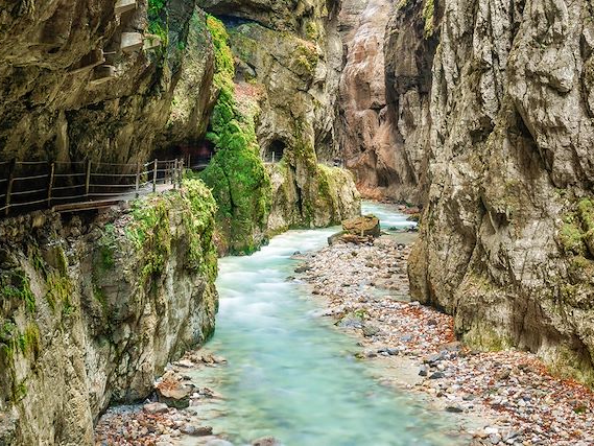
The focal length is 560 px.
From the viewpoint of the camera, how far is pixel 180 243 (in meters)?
15.3

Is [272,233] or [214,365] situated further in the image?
[272,233]

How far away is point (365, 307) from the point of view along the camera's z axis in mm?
21102

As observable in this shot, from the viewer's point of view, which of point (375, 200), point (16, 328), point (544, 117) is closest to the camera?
point (16, 328)

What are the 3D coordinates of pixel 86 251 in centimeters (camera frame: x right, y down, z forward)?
(-415, 55, 1106)

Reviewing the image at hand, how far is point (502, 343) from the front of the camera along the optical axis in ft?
50.2

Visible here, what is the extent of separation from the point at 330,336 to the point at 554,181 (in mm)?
8392

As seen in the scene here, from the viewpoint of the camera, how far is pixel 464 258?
18507 mm

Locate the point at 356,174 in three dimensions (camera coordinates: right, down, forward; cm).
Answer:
(777, -627, 7276)

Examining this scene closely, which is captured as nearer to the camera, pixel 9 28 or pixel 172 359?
pixel 9 28

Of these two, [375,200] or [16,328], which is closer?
[16,328]

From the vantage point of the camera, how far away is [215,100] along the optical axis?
98.7 ft

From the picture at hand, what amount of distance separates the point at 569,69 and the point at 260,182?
19.6 metres

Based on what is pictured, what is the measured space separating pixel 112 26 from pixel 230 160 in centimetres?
2179

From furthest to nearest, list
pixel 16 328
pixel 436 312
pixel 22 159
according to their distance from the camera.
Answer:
pixel 436 312, pixel 22 159, pixel 16 328

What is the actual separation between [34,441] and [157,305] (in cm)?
601

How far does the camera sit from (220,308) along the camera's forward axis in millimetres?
20892

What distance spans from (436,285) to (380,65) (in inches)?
2187

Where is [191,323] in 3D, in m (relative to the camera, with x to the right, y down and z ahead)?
(-3.05, 2.90, 16.24)

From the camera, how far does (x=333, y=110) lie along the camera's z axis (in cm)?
5604

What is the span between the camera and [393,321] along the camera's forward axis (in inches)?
763

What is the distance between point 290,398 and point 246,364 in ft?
7.91

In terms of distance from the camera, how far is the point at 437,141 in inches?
904
